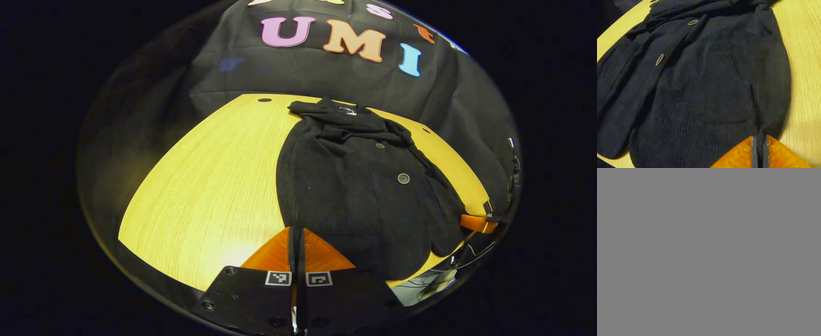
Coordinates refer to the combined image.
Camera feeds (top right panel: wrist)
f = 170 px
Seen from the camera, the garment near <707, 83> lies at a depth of twenty-one centimetres.
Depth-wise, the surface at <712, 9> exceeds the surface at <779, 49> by eleven centimetres.
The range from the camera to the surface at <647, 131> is nineteen centimetres.
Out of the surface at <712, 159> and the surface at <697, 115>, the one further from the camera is the surface at <697, 115>.
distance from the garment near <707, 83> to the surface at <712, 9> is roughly twenty centimetres
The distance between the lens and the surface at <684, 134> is seventeen centimetres.
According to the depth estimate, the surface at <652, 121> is twenty centimetres from the camera.
